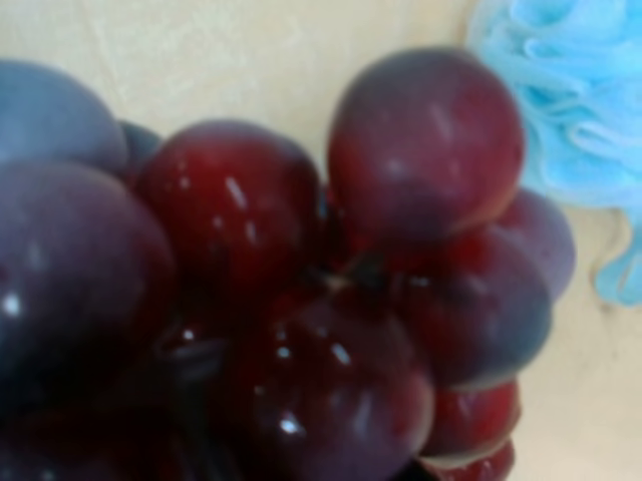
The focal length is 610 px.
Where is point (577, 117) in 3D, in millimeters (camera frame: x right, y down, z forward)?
(104, -56, 258)

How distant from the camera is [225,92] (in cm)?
30.8

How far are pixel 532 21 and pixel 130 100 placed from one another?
0.192m

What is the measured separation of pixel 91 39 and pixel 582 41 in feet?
0.772

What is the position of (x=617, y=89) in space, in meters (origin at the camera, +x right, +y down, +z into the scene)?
(0.117, -0.066, 0.249)

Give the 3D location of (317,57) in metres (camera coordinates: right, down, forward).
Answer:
(-0.005, -0.099, 0.313)

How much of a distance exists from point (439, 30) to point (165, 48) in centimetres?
14.0

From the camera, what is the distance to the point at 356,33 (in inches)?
12.48

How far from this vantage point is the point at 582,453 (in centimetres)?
27.7

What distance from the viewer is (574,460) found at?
0.275 meters

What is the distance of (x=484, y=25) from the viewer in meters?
0.287

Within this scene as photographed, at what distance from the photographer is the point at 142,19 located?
32.2 centimetres

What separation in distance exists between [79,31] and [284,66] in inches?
4.27

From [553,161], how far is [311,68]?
0.125 metres

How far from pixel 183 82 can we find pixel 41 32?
0.267ft

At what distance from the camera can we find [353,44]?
31.5 cm

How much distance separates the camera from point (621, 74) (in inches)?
9.79

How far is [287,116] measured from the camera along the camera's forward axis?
304mm
